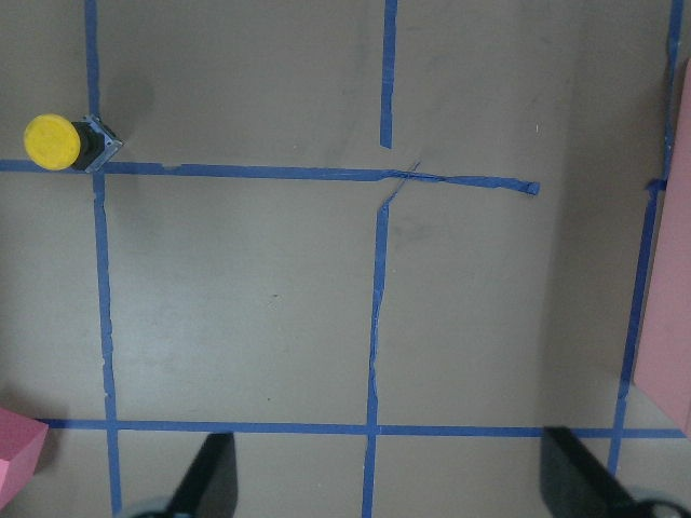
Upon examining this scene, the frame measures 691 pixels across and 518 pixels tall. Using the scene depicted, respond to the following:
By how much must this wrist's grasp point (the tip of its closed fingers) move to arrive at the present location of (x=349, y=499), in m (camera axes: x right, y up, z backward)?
(-0.010, -0.177, -0.333)

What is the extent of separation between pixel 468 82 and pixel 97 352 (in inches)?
15.95

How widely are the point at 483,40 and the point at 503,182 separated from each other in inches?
4.70

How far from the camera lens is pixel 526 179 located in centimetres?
43.8

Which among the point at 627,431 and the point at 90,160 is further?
the point at 627,431

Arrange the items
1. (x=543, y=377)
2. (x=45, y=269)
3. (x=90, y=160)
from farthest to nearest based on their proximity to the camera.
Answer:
(x=543, y=377) → (x=45, y=269) → (x=90, y=160)

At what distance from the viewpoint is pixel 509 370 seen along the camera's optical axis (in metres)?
0.472

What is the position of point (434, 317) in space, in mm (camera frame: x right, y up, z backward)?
(80, -52, -460)

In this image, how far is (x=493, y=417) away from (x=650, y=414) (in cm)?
15.4

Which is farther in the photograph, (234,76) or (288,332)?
(288,332)

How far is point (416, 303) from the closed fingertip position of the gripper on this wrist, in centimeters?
30.2

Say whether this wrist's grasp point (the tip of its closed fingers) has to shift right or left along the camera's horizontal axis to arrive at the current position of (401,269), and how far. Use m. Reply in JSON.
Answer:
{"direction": "right", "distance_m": 0.036}

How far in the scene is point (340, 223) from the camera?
0.441 meters

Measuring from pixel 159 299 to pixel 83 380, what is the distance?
0.107m

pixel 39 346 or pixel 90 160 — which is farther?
pixel 39 346

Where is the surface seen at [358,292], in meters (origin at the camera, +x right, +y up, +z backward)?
(0.011, -0.029, -0.453)

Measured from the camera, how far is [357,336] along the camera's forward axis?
461 mm

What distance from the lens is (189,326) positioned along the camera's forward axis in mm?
455

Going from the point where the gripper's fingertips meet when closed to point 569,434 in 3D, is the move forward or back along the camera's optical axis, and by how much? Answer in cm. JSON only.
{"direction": "back", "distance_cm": 2.1}

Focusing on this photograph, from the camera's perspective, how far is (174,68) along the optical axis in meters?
0.412

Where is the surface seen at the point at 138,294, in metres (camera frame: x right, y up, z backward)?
(-0.186, -0.030, -0.448)

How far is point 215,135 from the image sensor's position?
0.423 metres

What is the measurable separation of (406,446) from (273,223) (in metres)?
0.248

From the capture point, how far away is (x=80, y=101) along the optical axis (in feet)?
1.360

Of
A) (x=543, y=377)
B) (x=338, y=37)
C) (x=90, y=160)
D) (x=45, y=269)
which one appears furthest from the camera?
(x=543, y=377)

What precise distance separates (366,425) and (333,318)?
111 millimetres

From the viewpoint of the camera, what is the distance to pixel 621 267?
45.6cm
